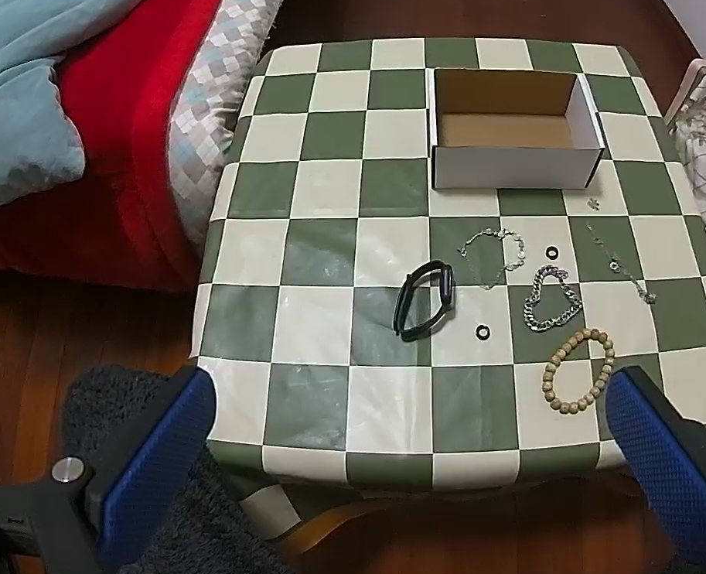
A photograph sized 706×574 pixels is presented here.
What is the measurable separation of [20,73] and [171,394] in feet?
2.274

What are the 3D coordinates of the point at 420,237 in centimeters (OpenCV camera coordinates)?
(7.0, -5.1, 49.1)

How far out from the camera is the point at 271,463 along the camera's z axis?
1.362 feet

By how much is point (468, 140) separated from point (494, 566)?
2.331 ft

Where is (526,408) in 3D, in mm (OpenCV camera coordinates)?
(155, 115, 404)

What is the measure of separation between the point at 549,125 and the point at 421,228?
8.74 inches

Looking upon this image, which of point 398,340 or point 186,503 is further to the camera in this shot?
point 398,340

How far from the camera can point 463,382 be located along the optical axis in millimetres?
423

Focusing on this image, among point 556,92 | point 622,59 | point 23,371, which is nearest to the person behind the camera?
point 556,92

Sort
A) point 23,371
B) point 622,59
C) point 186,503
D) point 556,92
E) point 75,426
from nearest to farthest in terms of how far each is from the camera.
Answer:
1. point 186,503
2. point 75,426
3. point 556,92
4. point 622,59
5. point 23,371

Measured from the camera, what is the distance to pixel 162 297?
3.281 ft

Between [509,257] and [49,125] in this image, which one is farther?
[49,125]

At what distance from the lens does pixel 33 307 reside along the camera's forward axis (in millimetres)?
1039

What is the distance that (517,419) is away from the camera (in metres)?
0.401

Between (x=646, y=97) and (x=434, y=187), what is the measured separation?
13.85 inches

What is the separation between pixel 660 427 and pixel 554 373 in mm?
359

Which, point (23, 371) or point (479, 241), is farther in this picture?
point (23, 371)

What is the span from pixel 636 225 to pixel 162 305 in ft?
3.012

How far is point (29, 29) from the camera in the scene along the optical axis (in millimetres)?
538

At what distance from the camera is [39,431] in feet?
2.977

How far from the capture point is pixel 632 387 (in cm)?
9.3

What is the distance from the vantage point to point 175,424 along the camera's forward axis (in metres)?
0.096

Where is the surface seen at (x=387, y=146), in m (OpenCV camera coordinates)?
(0.039, -0.166, 0.546)
